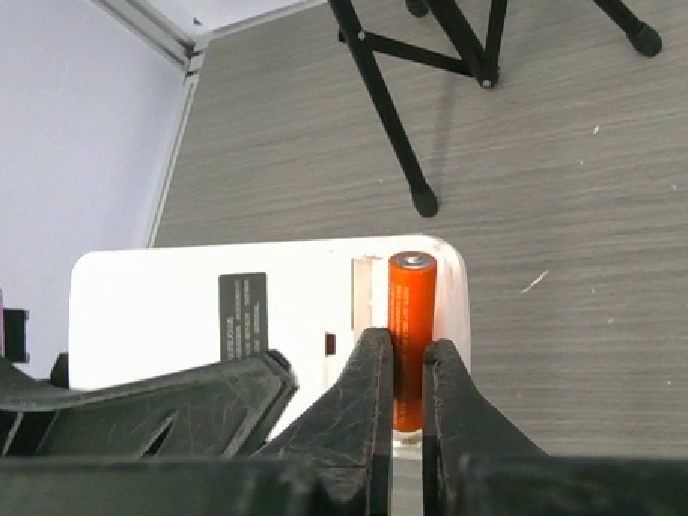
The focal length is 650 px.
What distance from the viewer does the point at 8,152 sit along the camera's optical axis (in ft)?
2.290

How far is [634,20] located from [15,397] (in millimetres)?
433

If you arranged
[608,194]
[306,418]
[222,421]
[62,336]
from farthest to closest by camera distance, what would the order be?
[62,336]
[608,194]
[222,421]
[306,418]

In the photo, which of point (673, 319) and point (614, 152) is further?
point (614, 152)

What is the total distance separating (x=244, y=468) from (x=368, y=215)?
1.733 feet

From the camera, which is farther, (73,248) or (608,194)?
(73,248)

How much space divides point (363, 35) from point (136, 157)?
0.482 metres

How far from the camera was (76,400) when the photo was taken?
0.191 m

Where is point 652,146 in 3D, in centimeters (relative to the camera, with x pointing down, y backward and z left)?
(-7.8, -43.1, -21.4)

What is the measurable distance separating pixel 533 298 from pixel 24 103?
567 millimetres

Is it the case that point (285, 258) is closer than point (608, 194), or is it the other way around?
point (285, 258)

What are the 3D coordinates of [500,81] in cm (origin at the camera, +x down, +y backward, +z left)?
(-14.6, -53.1, -13.0)

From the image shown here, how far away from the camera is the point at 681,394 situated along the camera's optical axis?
36.3cm

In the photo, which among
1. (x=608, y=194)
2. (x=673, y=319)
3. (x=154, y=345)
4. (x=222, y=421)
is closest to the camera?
(x=222, y=421)

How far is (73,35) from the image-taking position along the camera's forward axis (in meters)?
0.771

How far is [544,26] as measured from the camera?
52.6cm

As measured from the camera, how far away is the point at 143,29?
833 mm

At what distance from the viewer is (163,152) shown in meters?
0.810

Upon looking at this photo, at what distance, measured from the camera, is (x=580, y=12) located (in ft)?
1.672

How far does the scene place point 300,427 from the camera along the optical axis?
9.3 cm

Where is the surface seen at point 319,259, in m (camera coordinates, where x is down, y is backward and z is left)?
(0.000, -0.168, 0.006)

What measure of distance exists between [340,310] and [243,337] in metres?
0.030

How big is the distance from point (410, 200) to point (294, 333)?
38.2 centimetres
